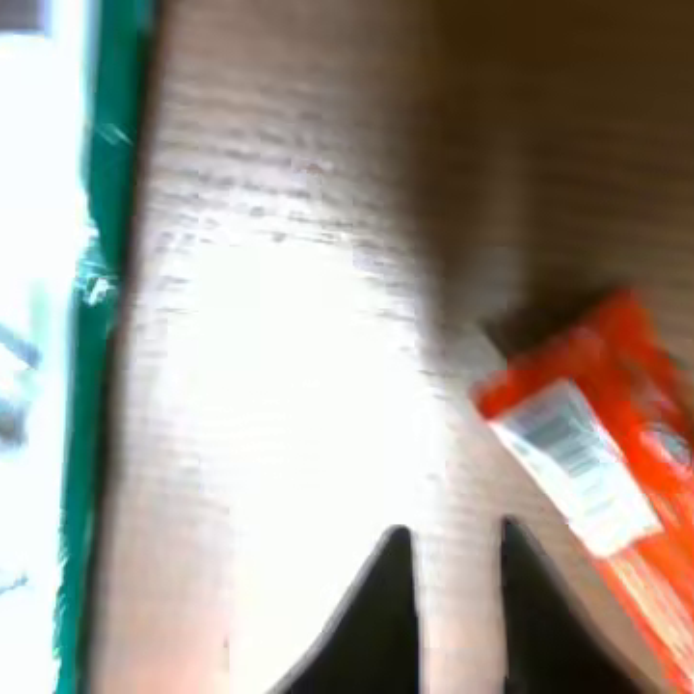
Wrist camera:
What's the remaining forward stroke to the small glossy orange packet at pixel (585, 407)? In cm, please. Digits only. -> 2.1
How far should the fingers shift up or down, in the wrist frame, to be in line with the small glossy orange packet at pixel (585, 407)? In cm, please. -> 1.7 up
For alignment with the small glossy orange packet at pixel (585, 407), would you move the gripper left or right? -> right
